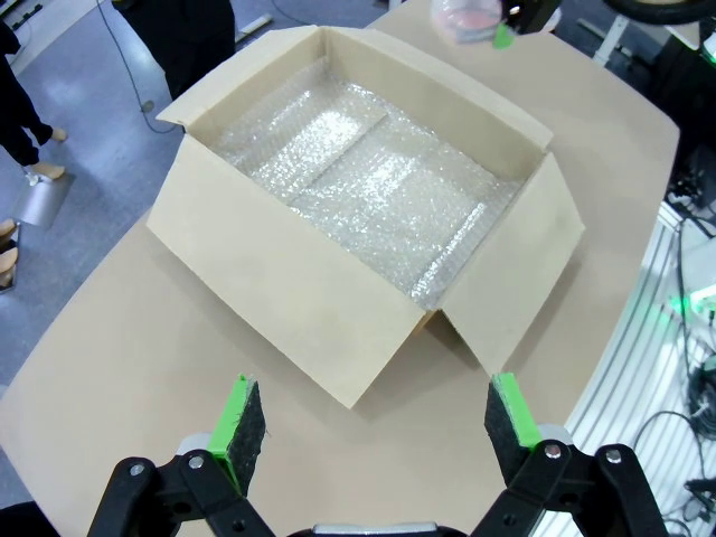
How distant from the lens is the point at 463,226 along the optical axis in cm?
49.2

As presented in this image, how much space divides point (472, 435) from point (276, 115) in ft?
1.600

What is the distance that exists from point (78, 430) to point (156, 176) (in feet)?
4.581

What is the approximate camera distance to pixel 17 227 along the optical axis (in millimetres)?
1397

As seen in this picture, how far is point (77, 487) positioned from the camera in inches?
14.65

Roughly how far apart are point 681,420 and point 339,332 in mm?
683

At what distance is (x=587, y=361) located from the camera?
0.447m

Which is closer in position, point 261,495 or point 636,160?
point 261,495

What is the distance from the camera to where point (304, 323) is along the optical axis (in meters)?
0.403

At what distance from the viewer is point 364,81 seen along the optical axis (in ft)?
1.812

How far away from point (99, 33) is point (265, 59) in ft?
8.277

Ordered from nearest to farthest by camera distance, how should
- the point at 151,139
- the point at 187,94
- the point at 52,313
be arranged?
1. the point at 187,94
2. the point at 52,313
3. the point at 151,139

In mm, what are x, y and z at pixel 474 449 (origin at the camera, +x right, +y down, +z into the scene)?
(131, 195, 412)

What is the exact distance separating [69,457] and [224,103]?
50.0 centimetres

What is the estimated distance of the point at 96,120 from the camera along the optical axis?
65.63 inches

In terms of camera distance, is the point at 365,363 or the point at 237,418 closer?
the point at 237,418

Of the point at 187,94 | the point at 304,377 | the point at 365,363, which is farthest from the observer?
the point at 187,94

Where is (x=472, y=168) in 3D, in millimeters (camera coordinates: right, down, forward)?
(157, -146, 528)

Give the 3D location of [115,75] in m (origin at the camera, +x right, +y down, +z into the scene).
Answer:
(-1.349, -1.110, 1.784)

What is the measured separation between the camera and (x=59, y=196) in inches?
58.65

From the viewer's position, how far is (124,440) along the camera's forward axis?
0.400m

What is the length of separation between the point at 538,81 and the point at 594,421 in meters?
0.589

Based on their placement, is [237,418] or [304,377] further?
[304,377]
